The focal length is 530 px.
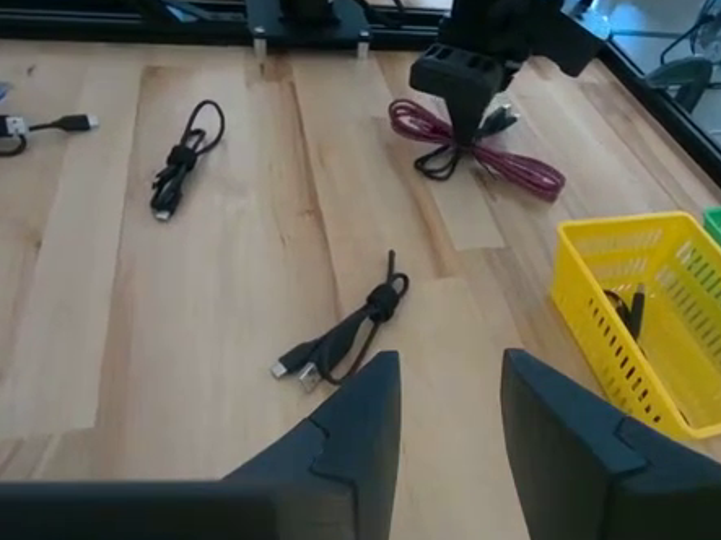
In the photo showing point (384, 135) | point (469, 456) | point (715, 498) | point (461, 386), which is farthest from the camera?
point (384, 135)

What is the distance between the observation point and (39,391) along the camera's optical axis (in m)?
0.292

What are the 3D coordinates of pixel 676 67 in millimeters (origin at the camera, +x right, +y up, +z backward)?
(356, 229, -568)

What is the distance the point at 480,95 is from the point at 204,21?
1.122 ft

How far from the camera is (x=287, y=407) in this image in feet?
0.972

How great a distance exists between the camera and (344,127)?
0.483 meters

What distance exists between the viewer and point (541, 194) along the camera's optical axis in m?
0.444

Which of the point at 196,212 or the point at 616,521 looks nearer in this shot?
the point at 616,521

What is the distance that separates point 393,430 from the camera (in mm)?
81

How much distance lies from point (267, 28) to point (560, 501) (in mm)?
559

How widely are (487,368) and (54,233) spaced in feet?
0.977

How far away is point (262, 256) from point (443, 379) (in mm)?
150

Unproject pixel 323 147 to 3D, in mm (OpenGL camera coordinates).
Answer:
(-31, 105, -461)

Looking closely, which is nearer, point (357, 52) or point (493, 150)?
point (493, 150)

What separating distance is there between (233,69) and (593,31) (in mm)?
337

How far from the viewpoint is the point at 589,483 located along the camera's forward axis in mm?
65

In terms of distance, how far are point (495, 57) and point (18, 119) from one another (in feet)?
1.162

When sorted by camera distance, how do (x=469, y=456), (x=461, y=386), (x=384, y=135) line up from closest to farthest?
(x=469, y=456) < (x=461, y=386) < (x=384, y=135)

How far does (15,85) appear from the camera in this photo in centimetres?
47.8

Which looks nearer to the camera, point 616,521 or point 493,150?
point 616,521

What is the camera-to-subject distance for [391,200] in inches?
16.61

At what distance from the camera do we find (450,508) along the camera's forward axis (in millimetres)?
265

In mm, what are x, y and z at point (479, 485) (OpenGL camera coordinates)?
(64, -115, -274)
